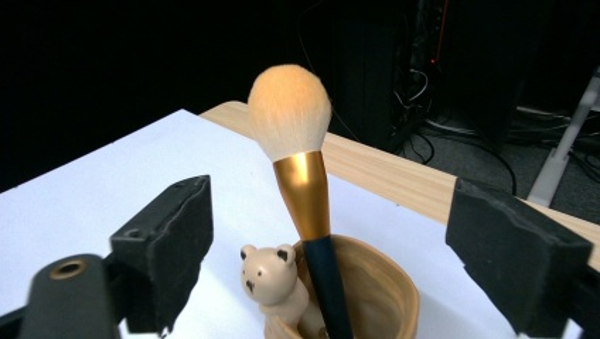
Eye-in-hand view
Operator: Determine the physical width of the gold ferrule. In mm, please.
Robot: 24 mm
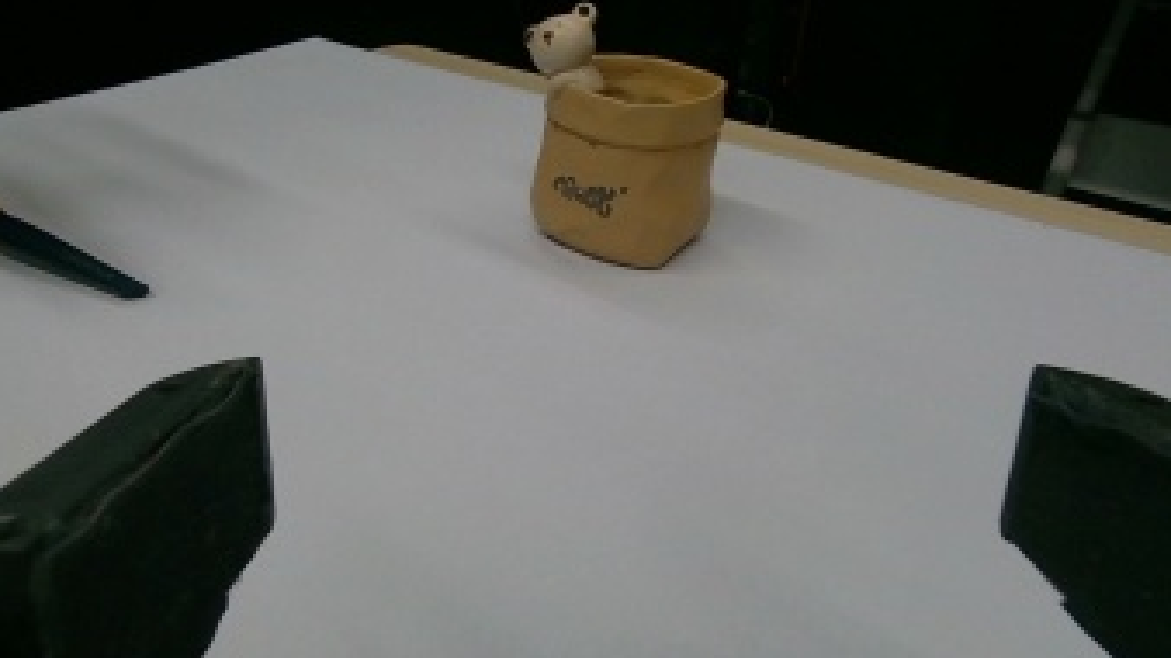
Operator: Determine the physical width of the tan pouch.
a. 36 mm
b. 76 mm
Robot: b
